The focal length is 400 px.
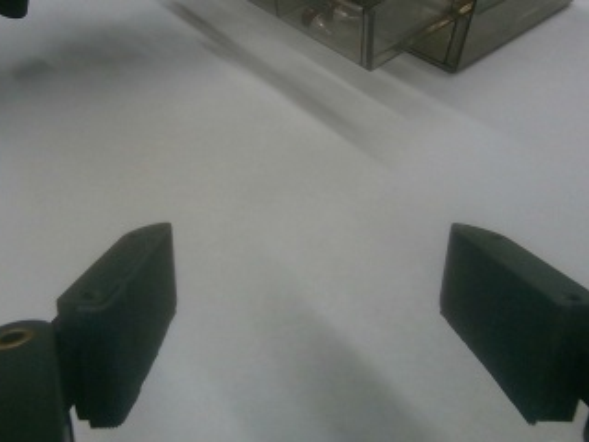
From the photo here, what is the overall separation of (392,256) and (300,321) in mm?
50

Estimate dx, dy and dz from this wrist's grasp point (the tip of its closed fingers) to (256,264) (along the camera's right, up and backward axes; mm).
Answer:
(-19, -10, -62)

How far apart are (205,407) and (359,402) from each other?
55 millimetres

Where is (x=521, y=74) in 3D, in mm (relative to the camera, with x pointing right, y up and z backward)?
(138, 89, -251)

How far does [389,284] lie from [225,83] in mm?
165

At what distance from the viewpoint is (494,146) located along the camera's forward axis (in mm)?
214

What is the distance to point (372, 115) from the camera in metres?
0.23

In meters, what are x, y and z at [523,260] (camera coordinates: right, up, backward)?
(0.045, -0.008, -0.082)

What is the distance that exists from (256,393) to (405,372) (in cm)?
5.4

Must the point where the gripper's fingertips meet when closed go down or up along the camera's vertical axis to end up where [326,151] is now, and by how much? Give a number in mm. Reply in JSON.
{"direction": "up", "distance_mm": 45}

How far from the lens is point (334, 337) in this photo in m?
0.15

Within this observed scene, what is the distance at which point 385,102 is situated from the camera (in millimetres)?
238

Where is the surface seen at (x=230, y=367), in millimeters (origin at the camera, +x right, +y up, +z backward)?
(-24, -55, -148)

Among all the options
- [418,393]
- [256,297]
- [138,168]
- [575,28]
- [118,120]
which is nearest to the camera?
[418,393]

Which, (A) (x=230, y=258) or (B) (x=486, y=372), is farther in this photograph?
(A) (x=230, y=258)

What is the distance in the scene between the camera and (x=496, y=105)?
0.767 ft

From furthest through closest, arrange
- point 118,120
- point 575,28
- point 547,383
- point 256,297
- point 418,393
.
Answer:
point 575,28 → point 118,120 → point 256,297 → point 418,393 → point 547,383

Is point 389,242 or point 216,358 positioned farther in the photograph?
point 389,242

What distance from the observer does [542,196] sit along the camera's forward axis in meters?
0.19

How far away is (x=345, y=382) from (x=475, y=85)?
0.19 m

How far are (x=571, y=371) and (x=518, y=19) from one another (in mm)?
259

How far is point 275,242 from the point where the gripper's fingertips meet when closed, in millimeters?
69

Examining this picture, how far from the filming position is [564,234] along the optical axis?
179 millimetres

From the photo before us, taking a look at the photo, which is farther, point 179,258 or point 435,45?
point 435,45

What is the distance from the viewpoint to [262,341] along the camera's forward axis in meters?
0.15

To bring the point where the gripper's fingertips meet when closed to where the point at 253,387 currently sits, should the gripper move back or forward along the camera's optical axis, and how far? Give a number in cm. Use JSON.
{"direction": "forward", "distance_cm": 3.1}

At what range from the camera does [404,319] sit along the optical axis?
15.8 centimetres
